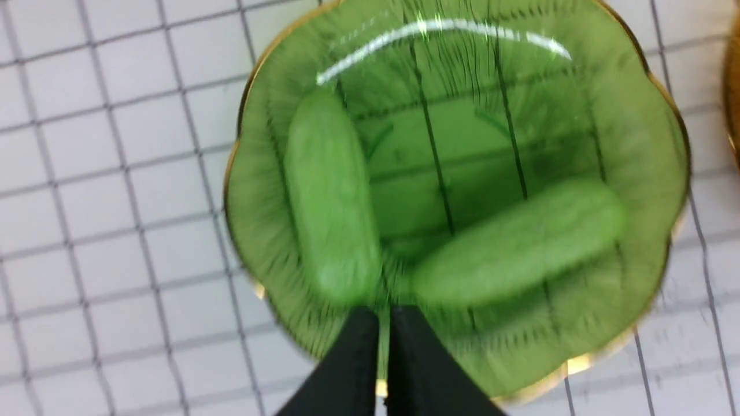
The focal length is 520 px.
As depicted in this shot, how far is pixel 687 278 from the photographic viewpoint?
0.32 m

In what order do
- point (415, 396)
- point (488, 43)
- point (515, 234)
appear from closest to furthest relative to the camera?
1. point (415, 396)
2. point (515, 234)
3. point (488, 43)

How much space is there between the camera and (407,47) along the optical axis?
31.0 cm

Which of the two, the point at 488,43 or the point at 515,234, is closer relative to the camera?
the point at 515,234

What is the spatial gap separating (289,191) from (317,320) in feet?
0.24

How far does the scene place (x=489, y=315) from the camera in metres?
0.31

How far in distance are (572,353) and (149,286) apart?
25.7cm

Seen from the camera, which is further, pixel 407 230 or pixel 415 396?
pixel 407 230

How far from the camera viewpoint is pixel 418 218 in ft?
1.04

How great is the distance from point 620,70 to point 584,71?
0.02m

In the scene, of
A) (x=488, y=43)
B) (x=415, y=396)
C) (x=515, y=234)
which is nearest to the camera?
(x=415, y=396)

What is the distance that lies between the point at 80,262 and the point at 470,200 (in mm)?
247

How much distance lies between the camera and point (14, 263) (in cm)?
33.3

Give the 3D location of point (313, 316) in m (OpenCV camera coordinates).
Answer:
(-0.033, 0.057, 0.294)

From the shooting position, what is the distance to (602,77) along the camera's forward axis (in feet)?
0.99

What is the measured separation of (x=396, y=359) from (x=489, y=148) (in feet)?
0.78

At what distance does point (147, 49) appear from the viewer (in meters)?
0.32

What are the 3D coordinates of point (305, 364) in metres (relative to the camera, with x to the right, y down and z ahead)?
(-0.042, 0.094, 0.329)

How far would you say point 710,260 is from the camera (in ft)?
1.04

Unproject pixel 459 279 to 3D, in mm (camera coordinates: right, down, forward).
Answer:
(48, 36, 288)

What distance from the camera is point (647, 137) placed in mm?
294

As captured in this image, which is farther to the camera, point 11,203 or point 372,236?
point 11,203

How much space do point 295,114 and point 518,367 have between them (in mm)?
190
